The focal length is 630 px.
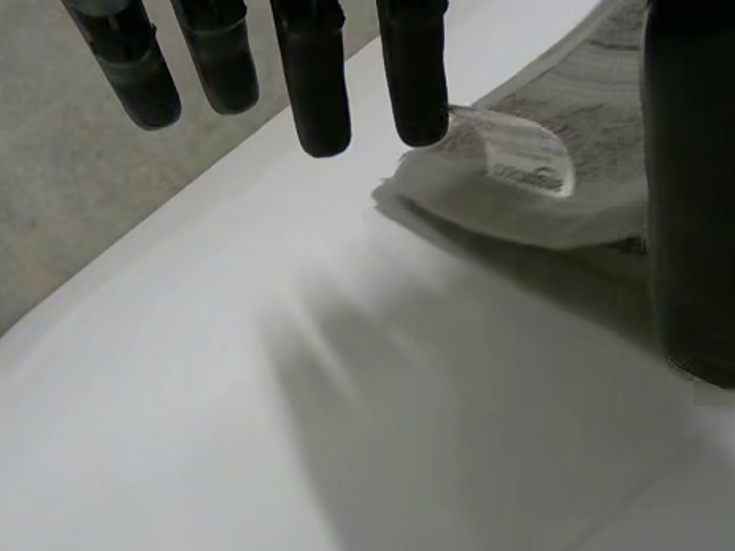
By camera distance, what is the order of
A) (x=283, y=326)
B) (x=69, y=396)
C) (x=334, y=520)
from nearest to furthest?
1. (x=334, y=520)
2. (x=283, y=326)
3. (x=69, y=396)

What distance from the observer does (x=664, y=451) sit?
0.404 feet

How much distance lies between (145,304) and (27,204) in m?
0.234

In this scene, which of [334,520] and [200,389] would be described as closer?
[334,520]

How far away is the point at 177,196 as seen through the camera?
1.934ft

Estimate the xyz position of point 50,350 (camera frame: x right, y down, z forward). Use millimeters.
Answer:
(-225, 53, 460)

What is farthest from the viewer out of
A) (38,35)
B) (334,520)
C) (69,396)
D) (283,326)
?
(38,35)

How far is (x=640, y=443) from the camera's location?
0.420ft

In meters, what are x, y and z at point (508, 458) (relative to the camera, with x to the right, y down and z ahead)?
(0.034, 0.044, 0.147)

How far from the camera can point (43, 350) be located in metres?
0.471

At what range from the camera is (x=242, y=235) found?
0.398 metres

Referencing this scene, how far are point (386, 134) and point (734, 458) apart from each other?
0.297 metres

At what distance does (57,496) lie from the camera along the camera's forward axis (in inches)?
11.01

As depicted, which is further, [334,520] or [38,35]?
[38,35]

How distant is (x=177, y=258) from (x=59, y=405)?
0.124 meters

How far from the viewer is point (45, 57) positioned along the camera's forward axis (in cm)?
53.6

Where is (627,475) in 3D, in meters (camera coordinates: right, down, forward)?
(0.054, 0.041, 0.124)

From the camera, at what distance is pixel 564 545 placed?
0.121m

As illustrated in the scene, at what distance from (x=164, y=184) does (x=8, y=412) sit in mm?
257

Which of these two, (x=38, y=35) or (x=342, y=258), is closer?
(x=342, y=258)

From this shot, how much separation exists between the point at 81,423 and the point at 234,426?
0.134 meters

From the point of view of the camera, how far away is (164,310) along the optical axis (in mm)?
378

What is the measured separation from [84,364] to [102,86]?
277 mm
